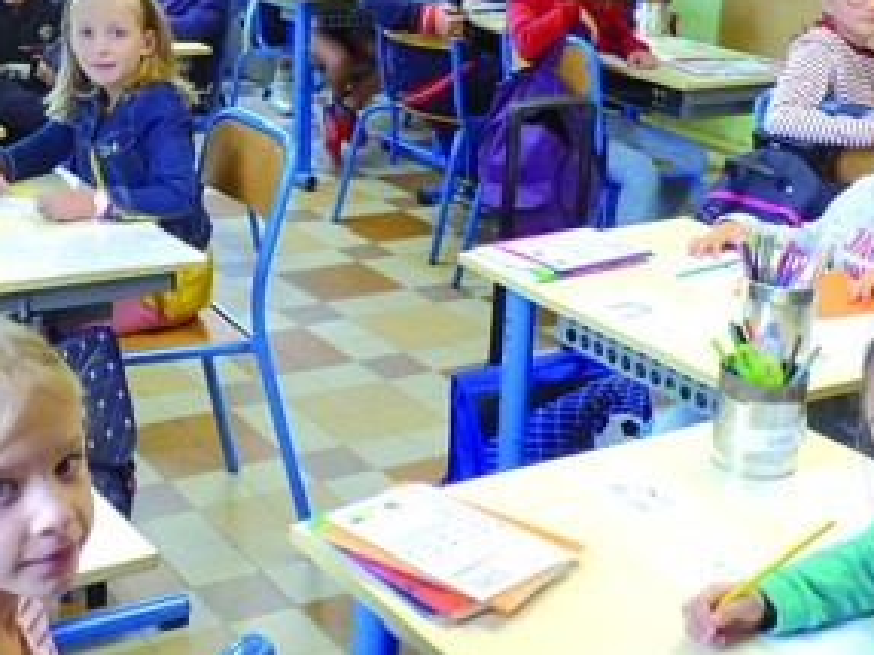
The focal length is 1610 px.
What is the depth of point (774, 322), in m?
2.207
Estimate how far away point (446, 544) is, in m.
1.752
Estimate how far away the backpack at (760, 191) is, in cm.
397.5
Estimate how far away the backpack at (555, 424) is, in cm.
297.9
